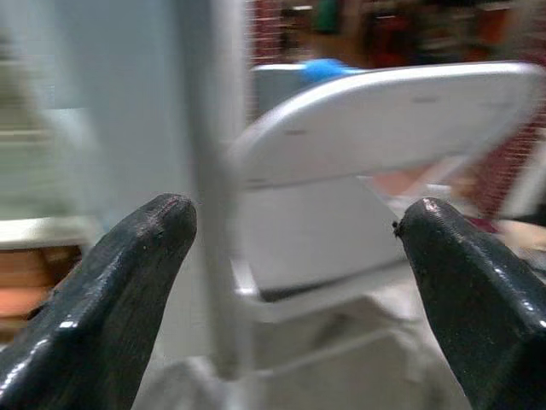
Q1. What's the distance between the surface at (182, 130) and the surface at (182, 182)? Reply in plain English.
A1. Roughly 5.7 cm in a straight line.

Q2. How far apart, point to point, are the surface at (39, 231) and the surface at (270, 293)? Reply in plain English.
A2. Somewhere around 67.6 cm.

Q3. what depth is the surface at (182, 130) at
Reply in plain English.
A3. Approximately 32.3 cm.

Q4. What is the distance between the camera and the surface at (182, 182)? Reply in plain English.
A4. The depth is 35.5 cm.

Q5. Estimate the camera's range to the surface at (295, 356). Reply in plain English.
A5. Close to 85.9 cm.

Q6. Does the surface at (270, 293) sit beyond the 100 cm mark from the camera? Write 1 for yes and 0 for no.
A6. 0

Q7. distance camera the surface at (39, 231)
Reply in plain English.
A7. 86.2 cm from the camera.

